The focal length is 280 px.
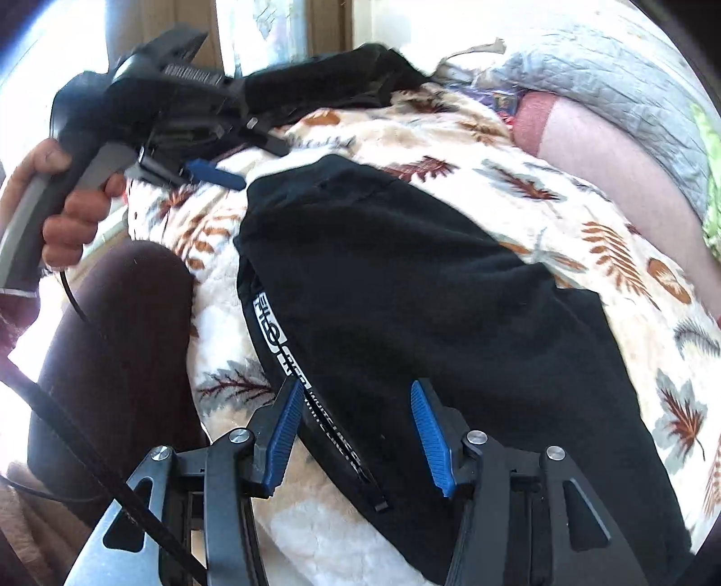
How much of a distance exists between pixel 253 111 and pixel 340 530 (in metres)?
0.615

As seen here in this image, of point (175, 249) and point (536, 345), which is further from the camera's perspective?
point (175, 249)

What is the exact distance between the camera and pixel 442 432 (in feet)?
0.255

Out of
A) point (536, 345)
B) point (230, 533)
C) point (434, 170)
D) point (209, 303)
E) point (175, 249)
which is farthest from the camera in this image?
point (434, 170)

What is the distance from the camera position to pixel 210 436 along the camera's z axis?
0.156 m

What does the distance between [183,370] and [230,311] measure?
2.42 inches

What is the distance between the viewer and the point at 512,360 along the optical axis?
0.141 m

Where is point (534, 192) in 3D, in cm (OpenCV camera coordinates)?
(25.7, -17.1, 31.4)

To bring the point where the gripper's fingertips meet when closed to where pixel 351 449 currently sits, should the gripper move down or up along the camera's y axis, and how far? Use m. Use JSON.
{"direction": "down", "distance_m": 0.033}

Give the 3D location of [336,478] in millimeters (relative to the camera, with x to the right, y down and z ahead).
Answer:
(-10, 86, 123)

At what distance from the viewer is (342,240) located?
0.179 metres

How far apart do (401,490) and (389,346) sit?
7.6cm

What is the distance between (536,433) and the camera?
0.118 meters

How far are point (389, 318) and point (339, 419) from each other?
0.062 metres

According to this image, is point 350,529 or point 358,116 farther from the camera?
point 358,116

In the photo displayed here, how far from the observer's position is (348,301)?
0.162 metres

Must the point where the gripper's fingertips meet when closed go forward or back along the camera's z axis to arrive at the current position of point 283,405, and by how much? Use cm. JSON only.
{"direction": "back", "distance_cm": 3.7}

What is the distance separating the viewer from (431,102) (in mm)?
496

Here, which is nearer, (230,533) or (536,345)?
(230,533)

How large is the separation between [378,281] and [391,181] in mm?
93

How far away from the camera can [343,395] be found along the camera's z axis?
0.138 m

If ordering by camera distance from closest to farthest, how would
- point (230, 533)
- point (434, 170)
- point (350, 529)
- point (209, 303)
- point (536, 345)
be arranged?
point (230, 533) < point (350, 529) < point (536, 345) < point (209, 303) < point (434, 170)

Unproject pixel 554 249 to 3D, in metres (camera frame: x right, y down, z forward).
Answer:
(0.215, -0.067, 0.239)

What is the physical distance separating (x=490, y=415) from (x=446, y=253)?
10.5 centimetres

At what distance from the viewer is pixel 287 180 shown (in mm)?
208

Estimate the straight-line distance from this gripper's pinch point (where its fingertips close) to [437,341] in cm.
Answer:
5.2

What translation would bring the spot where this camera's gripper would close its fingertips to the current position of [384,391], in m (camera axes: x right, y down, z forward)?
(0.013, 0.005, 0.008)
